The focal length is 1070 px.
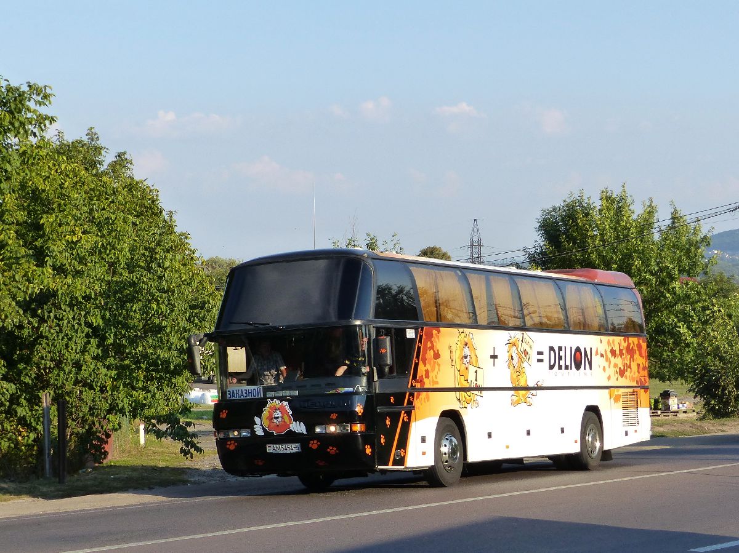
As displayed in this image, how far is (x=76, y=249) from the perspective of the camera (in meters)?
19.9

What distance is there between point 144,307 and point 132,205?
9.02 metres

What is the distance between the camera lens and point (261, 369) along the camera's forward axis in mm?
15523

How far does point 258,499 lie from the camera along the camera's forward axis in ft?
50.0

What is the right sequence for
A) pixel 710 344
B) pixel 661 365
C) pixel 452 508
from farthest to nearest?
pixel 661 365 → pixel 710 344 → pixel 452 508

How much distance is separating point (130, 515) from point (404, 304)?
509 cm

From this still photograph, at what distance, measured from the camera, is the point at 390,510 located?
42.1 ft

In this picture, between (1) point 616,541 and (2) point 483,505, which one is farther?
(2) point 483,505

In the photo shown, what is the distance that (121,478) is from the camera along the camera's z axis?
1961 cm

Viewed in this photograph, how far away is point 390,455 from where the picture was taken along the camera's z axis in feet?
50.0

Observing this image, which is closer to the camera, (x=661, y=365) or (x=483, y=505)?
(x=483, y=505)

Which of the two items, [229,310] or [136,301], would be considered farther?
[136,301]

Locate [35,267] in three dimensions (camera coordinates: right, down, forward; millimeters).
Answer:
(-5669, -157, 18094)

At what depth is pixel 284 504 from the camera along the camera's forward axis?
14.2 meters

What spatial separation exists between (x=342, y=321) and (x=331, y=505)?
103 inches

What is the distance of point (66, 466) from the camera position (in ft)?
63.7

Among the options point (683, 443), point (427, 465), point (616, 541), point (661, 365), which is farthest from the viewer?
point (661, 365)

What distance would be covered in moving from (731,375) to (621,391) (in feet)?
61.8

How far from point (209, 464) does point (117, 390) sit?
5530mm

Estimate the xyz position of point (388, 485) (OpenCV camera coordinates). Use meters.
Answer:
(0.31, 3.42, 17.48)

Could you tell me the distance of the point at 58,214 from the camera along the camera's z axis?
65.7ft

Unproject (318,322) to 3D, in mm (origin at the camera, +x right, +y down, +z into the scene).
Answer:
(-717, 651, 15039)

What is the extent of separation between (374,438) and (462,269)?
3905 mm
